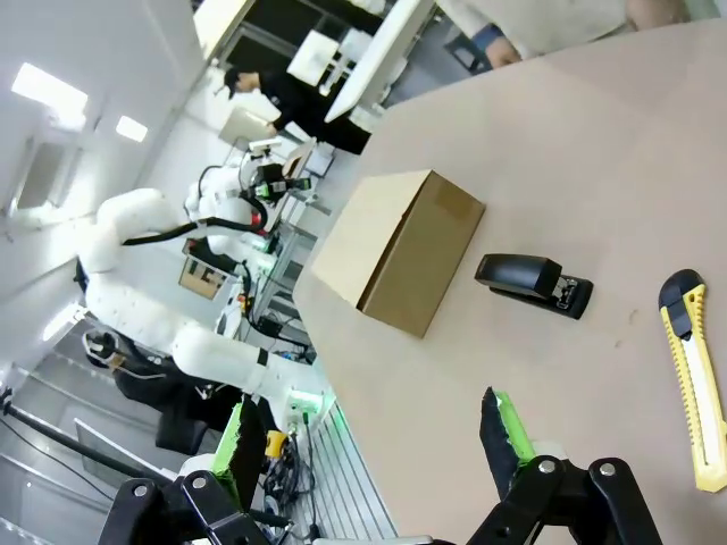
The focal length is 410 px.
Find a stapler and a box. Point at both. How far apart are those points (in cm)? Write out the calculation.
Stapler: at (528, 278), depth ≈ 30.4 cm
Box: at (394, 246), depth ≈ 46.2 cm
Difference across the image ≈ 10.0 cm
Depth difference = 46.2 - 30.4 = 15.8 cm
Distance = √(difference across the image² + depth difference²) = √(10.0² + 15.8²) = 18.7 cm
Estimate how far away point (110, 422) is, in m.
3.51
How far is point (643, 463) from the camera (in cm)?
20.2
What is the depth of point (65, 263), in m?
3.63
